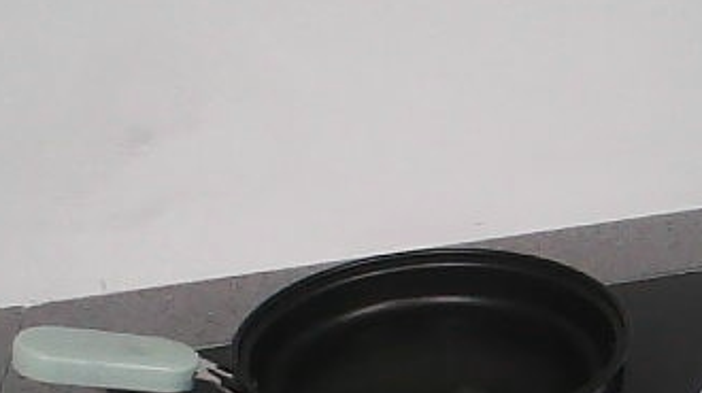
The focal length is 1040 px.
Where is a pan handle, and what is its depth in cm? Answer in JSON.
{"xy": [107, 360], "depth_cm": 37.7}
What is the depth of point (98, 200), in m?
0.664
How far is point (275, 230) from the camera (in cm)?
70.1
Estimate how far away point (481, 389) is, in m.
0.452
